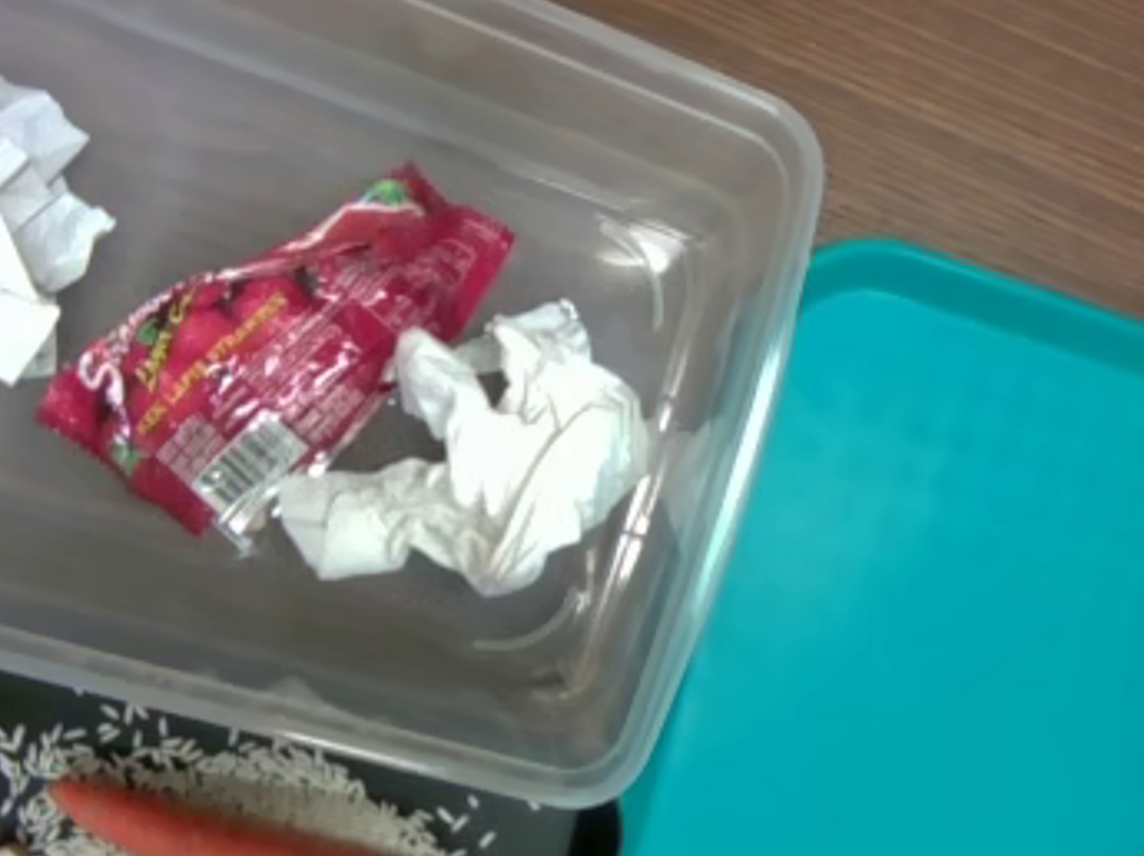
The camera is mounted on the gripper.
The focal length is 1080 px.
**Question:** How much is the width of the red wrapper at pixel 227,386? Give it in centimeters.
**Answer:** I'd put it at 5.9cm.

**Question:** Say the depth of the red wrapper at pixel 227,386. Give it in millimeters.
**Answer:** Depth: 322mm.

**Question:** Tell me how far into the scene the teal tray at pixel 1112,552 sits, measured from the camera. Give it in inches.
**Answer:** I'd say 15.8in.

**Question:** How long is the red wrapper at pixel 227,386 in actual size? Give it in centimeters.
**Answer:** 12.3cm.

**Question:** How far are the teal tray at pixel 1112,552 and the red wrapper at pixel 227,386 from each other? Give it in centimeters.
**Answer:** My estimate is 30.9cm.

